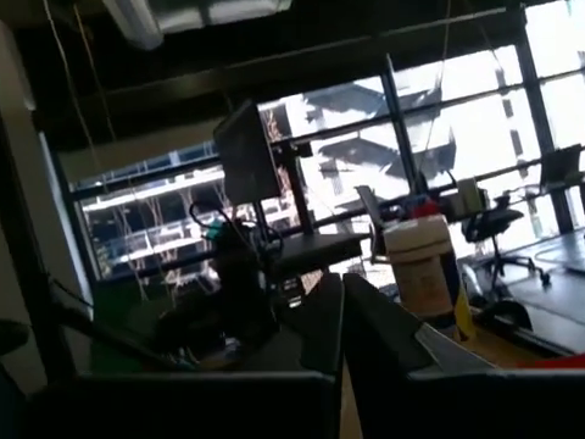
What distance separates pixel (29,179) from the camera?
I'd estimate 274 cm.

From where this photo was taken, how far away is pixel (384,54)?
Roughly 337 cm.

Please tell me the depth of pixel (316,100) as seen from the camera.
It's roughly 339 cm from the lens.

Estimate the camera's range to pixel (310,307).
I'd say 8 cm.

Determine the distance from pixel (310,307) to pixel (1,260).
Best guess: 297 cm.

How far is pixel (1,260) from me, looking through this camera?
Somewhere near 245 cm.

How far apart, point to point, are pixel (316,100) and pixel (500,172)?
Close to 180 cm.

